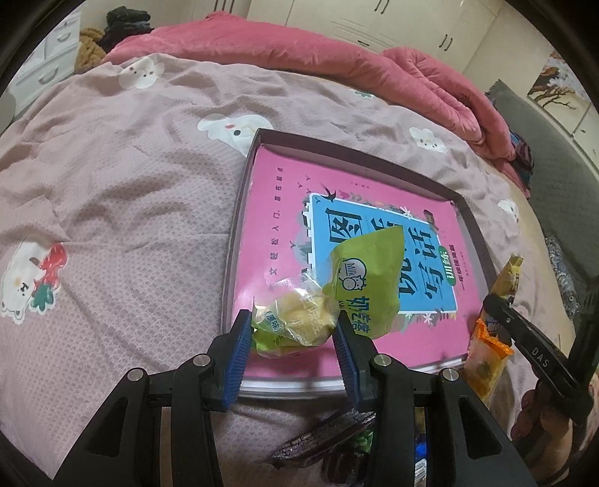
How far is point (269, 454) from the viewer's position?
0.340 ft

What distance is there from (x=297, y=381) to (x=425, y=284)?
0.154 meters

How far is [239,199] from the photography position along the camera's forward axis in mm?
156

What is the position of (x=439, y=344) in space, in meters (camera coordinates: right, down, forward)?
(0.134, 0.082, 0.173)

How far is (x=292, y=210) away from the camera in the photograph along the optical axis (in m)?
0.199

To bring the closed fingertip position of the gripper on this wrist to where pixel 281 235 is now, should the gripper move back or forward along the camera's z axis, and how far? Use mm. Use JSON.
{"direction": "forward", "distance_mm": 52}

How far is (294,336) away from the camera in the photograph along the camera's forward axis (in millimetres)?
104

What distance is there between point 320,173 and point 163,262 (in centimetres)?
17.6

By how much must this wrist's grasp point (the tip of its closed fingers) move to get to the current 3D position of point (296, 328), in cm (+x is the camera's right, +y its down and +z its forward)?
(0.1, -0.1, -2.6)

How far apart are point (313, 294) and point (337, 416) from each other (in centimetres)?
7.6

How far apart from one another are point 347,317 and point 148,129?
276mm

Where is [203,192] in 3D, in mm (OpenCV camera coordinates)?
(-75, -53, 174)

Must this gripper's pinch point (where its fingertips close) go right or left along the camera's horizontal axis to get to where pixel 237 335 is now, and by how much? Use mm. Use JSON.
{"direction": "left", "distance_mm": 24}

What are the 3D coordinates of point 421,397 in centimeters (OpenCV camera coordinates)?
(4.4, 4.9, 6.0)

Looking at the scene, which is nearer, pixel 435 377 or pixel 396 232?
pixel 435 377

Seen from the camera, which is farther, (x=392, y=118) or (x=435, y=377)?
(x=392, y=118)

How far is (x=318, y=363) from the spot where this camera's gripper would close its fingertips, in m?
0.040

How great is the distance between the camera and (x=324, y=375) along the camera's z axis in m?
0.137

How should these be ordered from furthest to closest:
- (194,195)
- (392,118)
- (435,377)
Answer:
(392,118) > (194,195) > (435,377)

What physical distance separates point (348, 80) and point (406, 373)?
0.691 metres

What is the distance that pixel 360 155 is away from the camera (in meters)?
0.235

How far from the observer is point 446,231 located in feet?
0.835

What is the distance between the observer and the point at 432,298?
0.641ft

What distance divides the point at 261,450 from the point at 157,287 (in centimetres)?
12.4

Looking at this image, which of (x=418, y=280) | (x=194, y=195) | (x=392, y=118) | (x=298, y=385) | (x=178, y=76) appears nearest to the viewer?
(x=298, y=385)

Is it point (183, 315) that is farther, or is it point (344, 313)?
point (183, 315)

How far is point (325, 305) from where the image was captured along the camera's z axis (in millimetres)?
109
